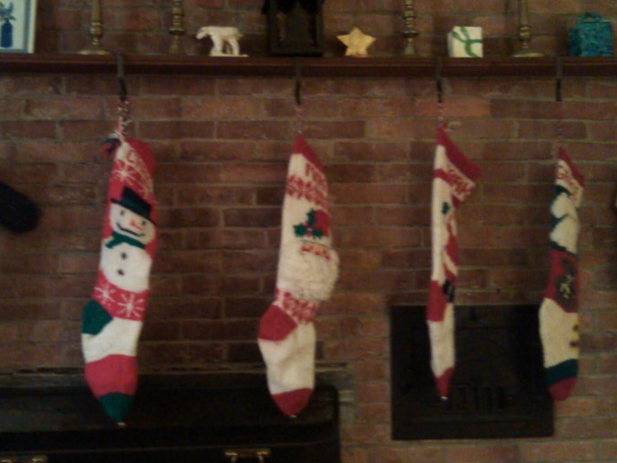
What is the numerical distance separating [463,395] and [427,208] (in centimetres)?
54

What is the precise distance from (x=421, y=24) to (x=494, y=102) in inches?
12.2

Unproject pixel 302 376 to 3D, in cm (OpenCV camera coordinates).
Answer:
(-2, 35, 149)

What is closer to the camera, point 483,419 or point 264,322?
point 264,322

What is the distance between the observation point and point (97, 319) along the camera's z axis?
4.59ft

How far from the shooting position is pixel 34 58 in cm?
155

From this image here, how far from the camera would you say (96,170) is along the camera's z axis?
1663 millimetres

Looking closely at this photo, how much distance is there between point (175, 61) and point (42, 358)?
0.87 metres

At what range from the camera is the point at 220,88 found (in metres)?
1.71

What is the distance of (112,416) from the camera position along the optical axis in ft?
4.65

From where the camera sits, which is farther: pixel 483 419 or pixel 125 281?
pixel 483 419

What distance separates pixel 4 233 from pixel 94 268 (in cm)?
26

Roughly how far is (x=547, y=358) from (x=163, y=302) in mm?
1047

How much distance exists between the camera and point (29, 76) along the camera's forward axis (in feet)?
5.42

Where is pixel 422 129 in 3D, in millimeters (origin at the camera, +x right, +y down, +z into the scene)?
(327, -292, 1760)

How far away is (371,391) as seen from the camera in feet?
5.61

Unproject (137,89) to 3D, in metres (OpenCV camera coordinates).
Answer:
(-0.48, -0.39, 1.68)

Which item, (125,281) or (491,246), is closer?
(125,281)

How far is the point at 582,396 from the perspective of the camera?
178 cm

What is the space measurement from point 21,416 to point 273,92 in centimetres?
108

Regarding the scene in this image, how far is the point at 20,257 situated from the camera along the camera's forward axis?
163cm
